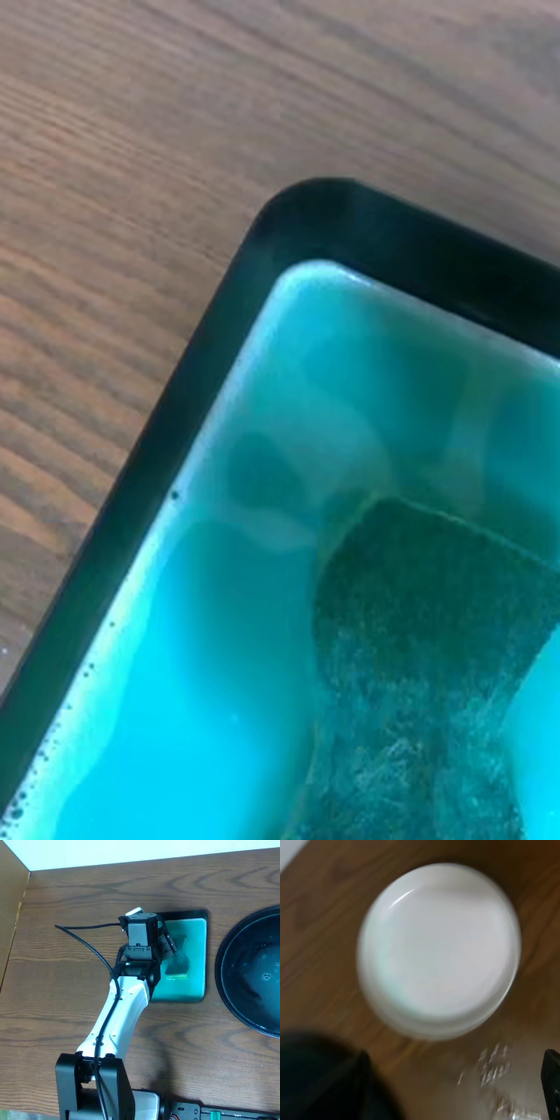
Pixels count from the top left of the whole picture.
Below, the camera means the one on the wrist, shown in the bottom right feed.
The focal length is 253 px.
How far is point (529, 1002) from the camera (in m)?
0.27
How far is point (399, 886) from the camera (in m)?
0.29
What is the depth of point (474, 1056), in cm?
28.6
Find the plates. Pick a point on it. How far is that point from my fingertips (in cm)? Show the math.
Where the fingertips would meet: pixel (452, 1071), depth ≈ 9.5 cm
Plates: pixel (439, 949), depth ≈ 29.5 cm
Ahead = object depth − fingertip depth = 29.5 − 9.5 = 20.0 cm
Right of the fingertips ≈ -1.5 cm
Down from the fingertips ≈ -6.9 cm
Total distance = √(ahead² + right² + down²) = √(20.0² + (-1.5)² + (-6.9)²) = 21.2 cm
